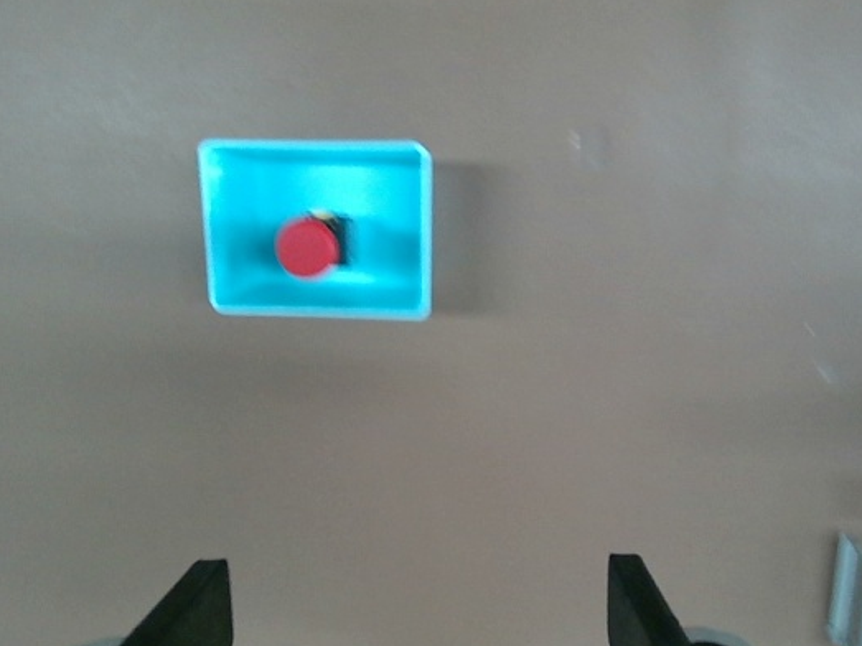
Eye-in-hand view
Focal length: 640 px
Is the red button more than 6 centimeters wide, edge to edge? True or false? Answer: false
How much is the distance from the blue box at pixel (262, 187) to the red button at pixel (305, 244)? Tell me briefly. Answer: That's roughly 10.1 centimeters.
